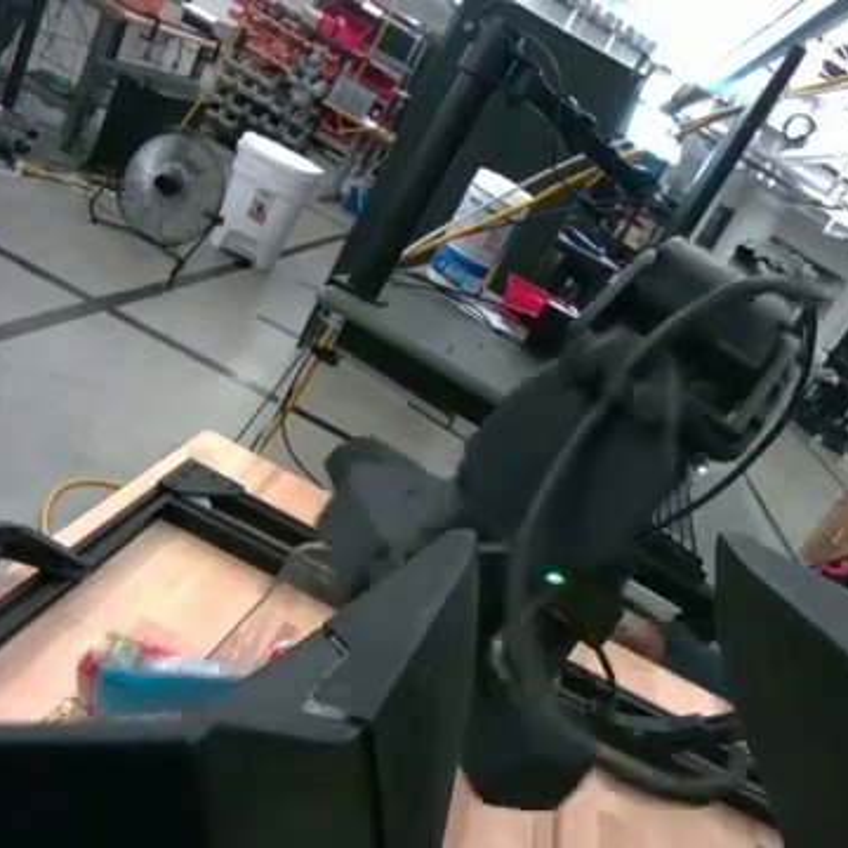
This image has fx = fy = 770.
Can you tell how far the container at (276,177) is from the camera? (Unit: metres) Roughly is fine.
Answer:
3.6 metres.
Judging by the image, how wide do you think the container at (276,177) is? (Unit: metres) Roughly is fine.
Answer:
0.3 metres.
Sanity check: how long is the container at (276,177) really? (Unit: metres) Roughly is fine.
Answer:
0.6 metres.
